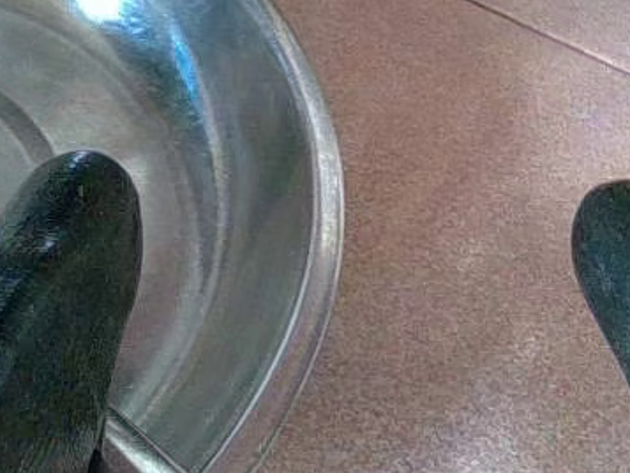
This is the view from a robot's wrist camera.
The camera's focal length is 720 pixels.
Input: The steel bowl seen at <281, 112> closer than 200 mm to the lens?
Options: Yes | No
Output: Yes
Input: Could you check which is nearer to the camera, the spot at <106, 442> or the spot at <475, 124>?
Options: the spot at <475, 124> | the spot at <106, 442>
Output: the spot at <106, 442>
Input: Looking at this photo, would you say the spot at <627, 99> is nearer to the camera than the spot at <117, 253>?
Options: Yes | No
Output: No
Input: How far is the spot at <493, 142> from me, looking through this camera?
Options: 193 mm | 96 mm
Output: 193 mm
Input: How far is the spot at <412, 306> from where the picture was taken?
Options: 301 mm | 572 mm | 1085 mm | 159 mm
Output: 159 mm
